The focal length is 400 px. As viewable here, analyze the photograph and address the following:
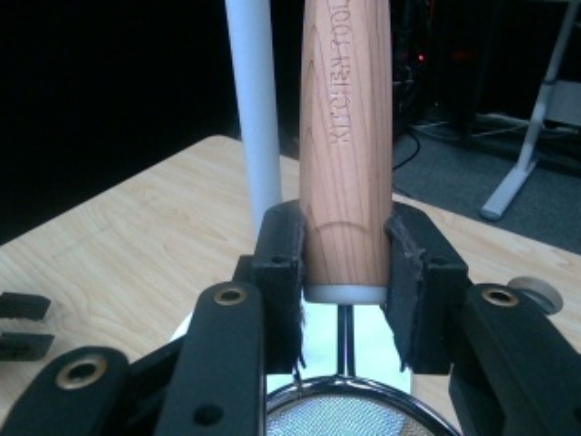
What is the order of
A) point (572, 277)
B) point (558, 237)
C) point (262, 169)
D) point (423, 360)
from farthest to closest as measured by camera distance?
1. point (558, 237)
2. point (572, 277)
3. point (262, 169)
4. point (423, 360)

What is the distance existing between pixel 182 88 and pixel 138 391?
1287 mm

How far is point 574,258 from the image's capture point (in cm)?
40.9

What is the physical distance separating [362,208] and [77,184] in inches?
45.35

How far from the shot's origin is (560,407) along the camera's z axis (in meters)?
0.047

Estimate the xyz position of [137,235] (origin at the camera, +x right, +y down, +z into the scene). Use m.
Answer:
(-0.194, 0.022, 0.505)

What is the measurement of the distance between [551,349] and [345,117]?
63 millimetres

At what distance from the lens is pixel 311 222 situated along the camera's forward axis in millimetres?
96

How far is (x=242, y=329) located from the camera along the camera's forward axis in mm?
63

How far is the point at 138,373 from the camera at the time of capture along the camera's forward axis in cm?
6.4

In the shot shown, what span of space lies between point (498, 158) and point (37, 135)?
5.379 feet

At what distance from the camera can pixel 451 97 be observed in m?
1.838

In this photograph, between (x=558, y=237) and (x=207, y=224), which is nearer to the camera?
(x=207, y=224)

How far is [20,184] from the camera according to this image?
3.190 ft

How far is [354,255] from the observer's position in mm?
93

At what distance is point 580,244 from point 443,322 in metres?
1.438

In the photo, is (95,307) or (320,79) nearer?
(320,79)

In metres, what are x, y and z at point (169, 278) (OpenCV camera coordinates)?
(-0.132, 0.067, 0.437)

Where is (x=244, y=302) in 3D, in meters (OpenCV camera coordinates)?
(-0.008, 0.015, 0.070)

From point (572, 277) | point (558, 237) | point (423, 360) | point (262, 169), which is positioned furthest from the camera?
point (558, 237)

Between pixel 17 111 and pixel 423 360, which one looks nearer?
pixel 423 360

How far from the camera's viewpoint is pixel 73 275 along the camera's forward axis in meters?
0.454

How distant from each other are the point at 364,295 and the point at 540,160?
1830mm
